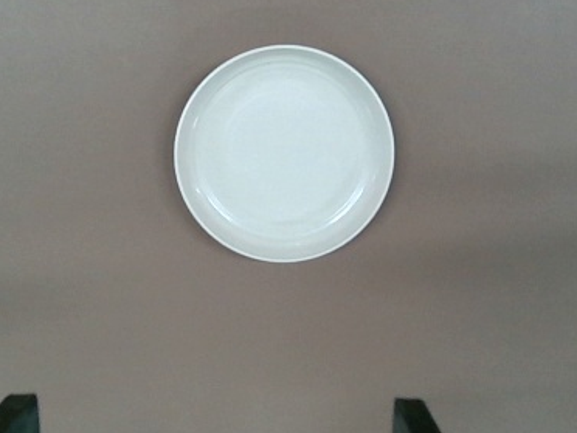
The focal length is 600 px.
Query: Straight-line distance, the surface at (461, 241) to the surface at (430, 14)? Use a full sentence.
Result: Taking depth into account, the surface at (461, 241) and the surface at (430, 14) are 21.7 centimeters apart.
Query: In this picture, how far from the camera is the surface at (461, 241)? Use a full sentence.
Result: The camera is separated from the surface at (461, 241) by 59.4 centimeters.
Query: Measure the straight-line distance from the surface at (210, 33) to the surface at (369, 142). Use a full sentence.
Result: The distance separating the surface at (210, 33) and the surface at (369, 142) is roughly 17.6 centimeters.
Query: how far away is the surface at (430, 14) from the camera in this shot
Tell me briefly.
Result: The camera depth at the surface at (430, 14) is 53.6 centimeters.
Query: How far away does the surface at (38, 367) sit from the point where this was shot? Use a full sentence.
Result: From the look of it, the surface at (38, 367) is 61.3 centimeters from the camera.
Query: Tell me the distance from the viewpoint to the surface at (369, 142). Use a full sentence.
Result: The camera sees the surface at (369, 142) at a depth of 55.4 centimeters.
